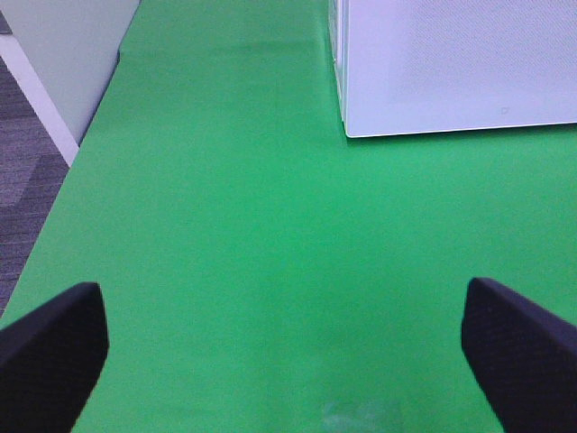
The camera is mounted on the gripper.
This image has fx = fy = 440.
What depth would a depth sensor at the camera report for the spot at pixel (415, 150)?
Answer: The camera is 53.7 cm from the spot at pixel (415, 150).
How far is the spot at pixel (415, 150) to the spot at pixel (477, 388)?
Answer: ~27.6 cm
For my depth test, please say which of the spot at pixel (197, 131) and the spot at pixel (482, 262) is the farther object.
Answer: It would be the spot at pixel (197, 131).
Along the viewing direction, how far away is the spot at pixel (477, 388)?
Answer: 35.6 cm.
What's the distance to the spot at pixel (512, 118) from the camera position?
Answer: Depth: 52.9 cm.
